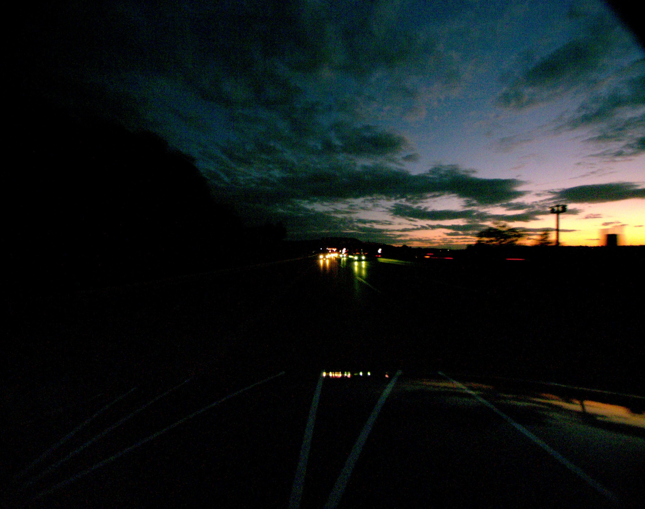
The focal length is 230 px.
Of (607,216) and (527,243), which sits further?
(527,243)

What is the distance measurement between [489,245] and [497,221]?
510 cm

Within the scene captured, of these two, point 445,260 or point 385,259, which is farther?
point 385,259

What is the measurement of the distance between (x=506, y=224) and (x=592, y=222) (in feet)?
153

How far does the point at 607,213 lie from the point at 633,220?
41 cm

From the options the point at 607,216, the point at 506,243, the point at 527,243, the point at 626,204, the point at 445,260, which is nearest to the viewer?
the point at 626,204

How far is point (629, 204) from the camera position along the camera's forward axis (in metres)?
4.48

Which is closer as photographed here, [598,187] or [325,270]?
[598,187]

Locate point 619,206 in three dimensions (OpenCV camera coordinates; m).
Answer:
(6.05, -1.03, 4.63)

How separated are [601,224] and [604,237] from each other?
277 mm

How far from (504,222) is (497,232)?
2.08 m

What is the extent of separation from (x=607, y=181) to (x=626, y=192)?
428 mm

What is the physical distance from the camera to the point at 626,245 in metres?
4.58

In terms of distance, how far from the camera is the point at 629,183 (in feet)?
14.6

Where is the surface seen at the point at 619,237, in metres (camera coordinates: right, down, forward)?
(6.12, -0.40, 4.68)

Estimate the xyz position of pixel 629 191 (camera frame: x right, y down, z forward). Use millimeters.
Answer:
(6052, -1285, 4479)

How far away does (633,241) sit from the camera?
4467 mm

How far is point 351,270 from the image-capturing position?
22092mm

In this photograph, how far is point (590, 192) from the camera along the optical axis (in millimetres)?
5157

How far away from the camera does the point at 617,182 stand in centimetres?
469

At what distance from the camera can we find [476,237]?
49.4 meters

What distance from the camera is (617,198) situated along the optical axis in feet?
15.4

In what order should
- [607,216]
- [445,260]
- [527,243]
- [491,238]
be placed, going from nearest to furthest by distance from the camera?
[607,216] → [527,243] → [445,260] → [491,238]
